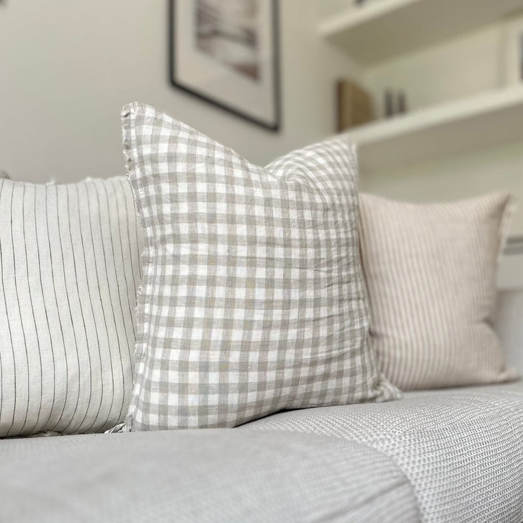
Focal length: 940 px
Quick one: the cream linen cushion @ (435, 288) or the textured linen pillow @ (245, 281), which is farther out from the camera?
Answer:
the cream linen cushion
Would a 0.8 metres slot accommodate the textured linen pillow @ (245, 281) widthwise?
Answer:
yep
The cream linen cushion @ (435, 288) is how far from the textured linen pillow @ (245, 281), in m?
Answer:
0.65 metres
